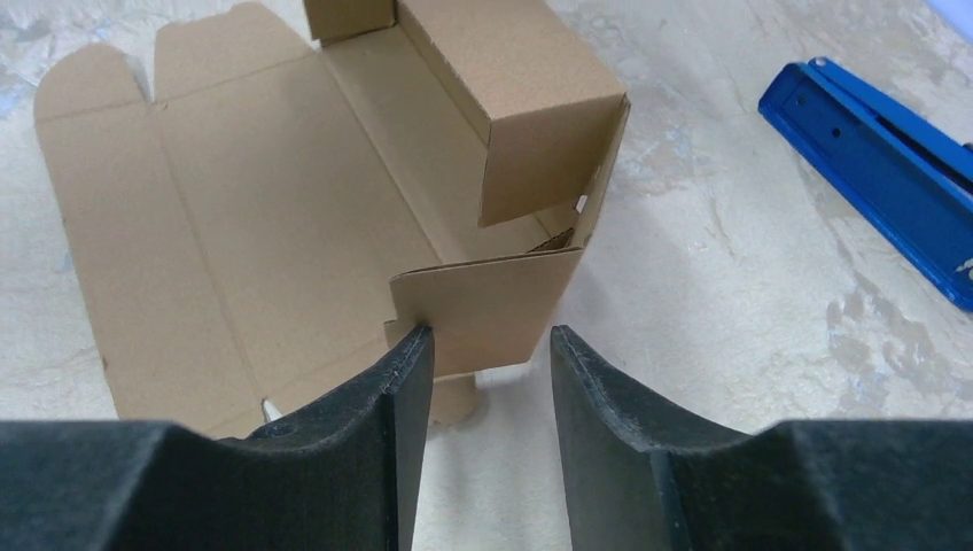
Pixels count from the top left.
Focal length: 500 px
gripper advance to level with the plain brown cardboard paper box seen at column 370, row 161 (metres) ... 0.122
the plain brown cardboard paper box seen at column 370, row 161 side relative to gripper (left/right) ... left
